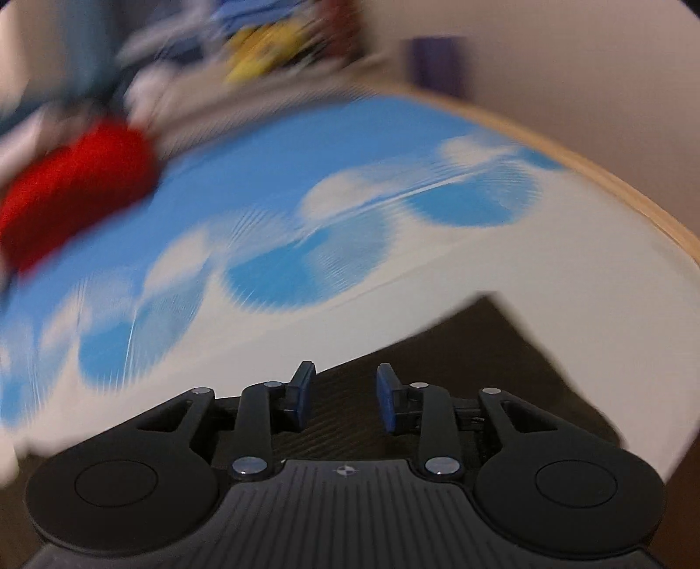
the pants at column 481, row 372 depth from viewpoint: 30 cm
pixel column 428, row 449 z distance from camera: 6 cm
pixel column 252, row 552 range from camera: 4 cm
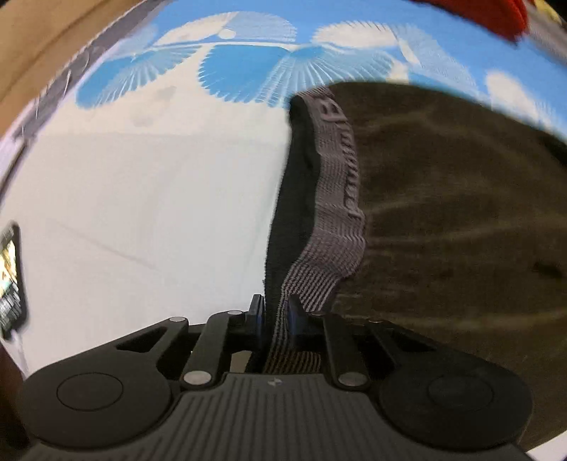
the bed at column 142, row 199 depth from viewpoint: 25 cm
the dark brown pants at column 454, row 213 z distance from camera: 18 cm
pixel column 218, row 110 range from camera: 28 cm
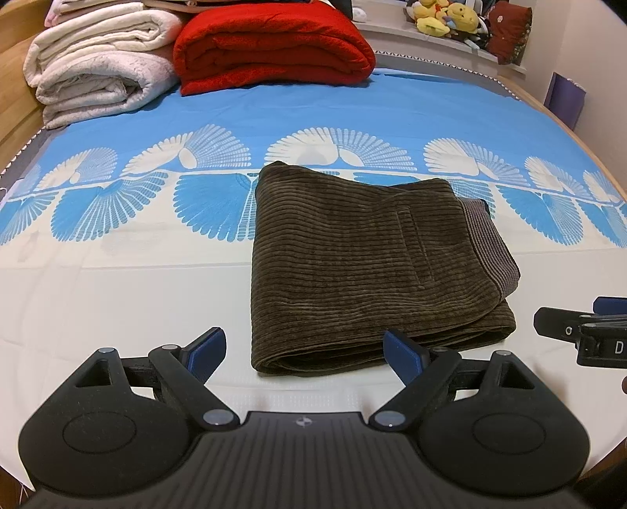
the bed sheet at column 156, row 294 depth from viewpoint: 32 cm
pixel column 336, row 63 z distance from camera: 67 cm
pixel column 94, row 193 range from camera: 44 cm
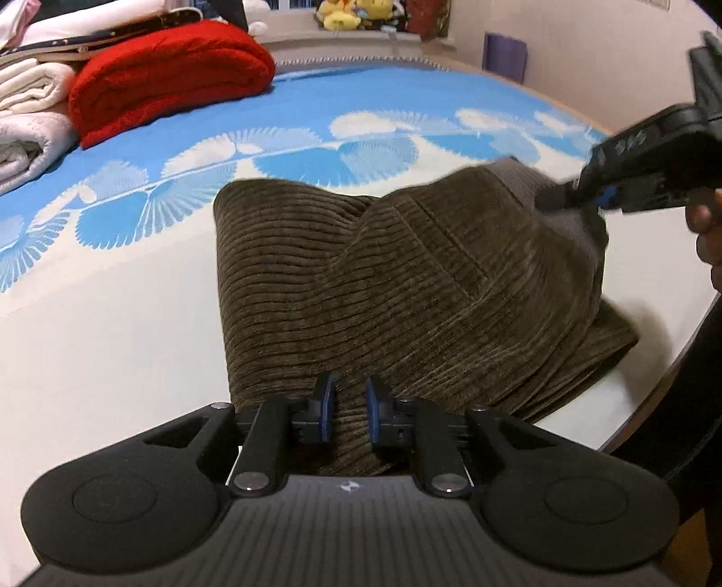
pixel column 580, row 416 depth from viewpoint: 18 cm
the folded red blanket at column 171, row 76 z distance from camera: 60 cm
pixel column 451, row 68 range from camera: 112 cm
